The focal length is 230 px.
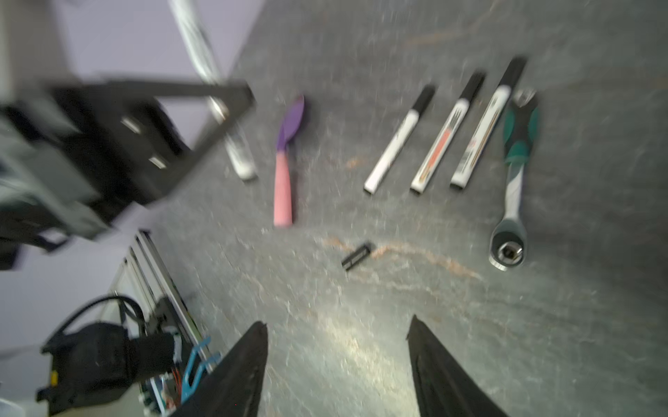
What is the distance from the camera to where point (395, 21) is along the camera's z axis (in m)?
0.328

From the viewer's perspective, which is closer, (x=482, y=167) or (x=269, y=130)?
(x=482, y=167)

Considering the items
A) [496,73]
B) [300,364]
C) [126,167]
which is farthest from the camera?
[300,364]

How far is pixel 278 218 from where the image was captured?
32.4 centimetres

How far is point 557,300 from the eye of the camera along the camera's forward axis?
18.4 centimetres

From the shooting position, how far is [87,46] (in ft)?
1.279

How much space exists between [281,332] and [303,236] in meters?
0.118

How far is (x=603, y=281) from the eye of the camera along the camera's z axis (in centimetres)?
17.4

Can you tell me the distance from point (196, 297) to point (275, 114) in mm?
329

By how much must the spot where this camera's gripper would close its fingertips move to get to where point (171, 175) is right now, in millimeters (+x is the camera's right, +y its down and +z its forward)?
(-99, -66, 44)

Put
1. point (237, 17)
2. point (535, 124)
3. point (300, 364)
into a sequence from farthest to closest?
1. point (237, 17)
2. point (300, 364)
3. point (535, 124)

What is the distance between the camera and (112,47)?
409 millimetres

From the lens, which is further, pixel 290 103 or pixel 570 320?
pixel 290 103

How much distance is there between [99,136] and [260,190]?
0.260m

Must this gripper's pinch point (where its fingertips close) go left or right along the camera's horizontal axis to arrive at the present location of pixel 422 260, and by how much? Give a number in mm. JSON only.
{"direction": "right", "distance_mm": 88}

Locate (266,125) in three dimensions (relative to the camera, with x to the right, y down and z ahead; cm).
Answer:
(-12.4, -13.0, 41.8)

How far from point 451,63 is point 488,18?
5.6cm

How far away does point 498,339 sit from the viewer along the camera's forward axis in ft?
0.644

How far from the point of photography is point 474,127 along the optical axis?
0.243 meters

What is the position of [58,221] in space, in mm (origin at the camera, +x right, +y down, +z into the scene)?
(-148, 9, 125)

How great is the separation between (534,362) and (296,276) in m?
0.247

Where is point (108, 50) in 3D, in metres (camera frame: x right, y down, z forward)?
(-0.398, -0.248, 0.407)

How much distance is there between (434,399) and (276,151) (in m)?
0.366

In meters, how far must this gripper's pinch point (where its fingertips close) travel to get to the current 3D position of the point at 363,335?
0.179

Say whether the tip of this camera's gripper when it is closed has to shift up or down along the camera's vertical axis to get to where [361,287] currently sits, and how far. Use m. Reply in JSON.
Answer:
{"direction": "down", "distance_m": 0.039}

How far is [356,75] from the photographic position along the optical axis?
34.0 centimetres

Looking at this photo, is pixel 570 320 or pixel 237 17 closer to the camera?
pixel 570 320
